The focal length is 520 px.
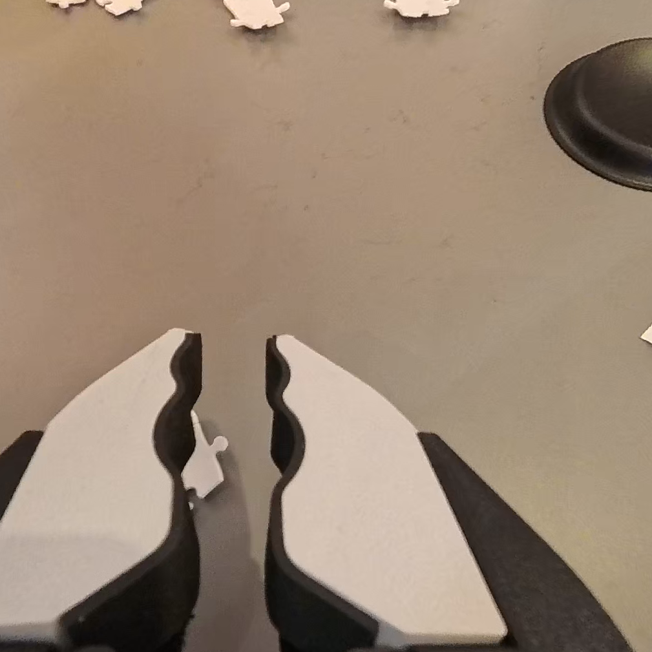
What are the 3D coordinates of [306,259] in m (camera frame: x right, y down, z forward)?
(-0.012, -0.027, 0.235)

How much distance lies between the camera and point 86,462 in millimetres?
78

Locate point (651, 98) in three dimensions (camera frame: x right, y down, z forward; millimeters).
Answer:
(138, -97, 274)

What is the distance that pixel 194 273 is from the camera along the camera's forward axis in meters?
0.227

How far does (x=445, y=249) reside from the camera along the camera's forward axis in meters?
0.243

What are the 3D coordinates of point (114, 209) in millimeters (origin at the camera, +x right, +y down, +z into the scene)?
(-103, -55, 241)

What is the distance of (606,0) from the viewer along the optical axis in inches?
12.95

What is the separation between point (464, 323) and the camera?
22.5 cm

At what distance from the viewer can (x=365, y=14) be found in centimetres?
31.7

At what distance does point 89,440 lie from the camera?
8.3 centimetres

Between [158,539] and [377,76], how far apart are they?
0.279 metres

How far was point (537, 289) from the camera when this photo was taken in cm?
23.6

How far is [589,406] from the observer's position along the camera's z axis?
0.696ft
